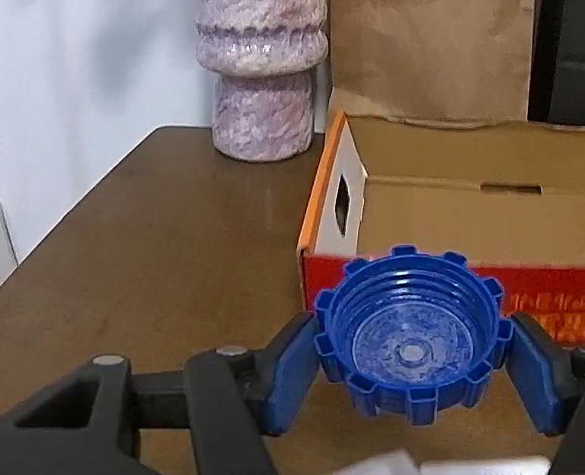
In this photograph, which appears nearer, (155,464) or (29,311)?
(155,464)

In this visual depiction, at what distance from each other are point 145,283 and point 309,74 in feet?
0.95

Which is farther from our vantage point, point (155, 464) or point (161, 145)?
point (161, 145)

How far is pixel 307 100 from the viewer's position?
0.58m

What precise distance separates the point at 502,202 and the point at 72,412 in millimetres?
462

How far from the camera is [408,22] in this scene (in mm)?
514

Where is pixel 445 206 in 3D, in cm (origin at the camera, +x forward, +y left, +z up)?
(48.7, -13.4, 2.7)

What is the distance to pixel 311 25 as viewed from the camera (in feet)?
1.68

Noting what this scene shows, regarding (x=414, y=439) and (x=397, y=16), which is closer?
(x=414, y=439)

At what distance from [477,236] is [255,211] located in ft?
0.63

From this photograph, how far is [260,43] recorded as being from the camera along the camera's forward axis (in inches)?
19.67

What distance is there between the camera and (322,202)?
1.199 ft

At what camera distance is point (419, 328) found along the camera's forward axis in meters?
0.15

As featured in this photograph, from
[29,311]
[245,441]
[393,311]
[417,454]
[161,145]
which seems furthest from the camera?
[161,145]

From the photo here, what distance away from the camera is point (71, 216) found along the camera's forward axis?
0.50m

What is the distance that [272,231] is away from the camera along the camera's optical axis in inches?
18.37

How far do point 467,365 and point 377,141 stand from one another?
0.38 meters

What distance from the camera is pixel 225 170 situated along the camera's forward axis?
0.57m

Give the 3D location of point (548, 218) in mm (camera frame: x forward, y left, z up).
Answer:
(462, -222, 15)

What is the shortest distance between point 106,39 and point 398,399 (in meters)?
0.67

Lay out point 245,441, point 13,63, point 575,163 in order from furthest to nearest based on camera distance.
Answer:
point 13,63 > point 575,163 > point 245,441

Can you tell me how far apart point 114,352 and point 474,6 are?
1.413 ft

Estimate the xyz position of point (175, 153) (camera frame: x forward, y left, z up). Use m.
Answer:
(0.610, 0.130, 0.089)
